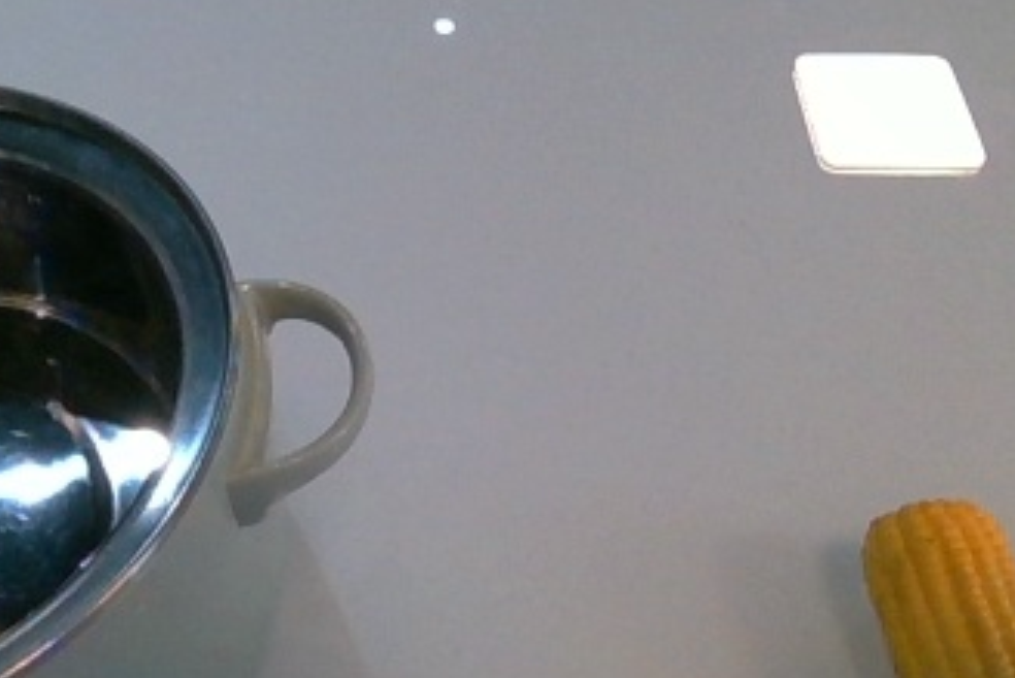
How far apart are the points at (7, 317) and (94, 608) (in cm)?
20.1
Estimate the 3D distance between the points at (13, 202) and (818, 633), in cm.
33.0
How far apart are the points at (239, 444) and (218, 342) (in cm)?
3.3
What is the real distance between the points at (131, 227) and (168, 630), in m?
0.149
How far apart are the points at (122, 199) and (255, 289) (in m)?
0.063
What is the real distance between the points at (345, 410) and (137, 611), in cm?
8.5
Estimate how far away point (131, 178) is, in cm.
39.3
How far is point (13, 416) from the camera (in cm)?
45.8
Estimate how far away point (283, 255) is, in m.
0.349
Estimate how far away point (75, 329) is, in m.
0.457
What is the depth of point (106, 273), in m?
0.382
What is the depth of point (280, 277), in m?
0.365
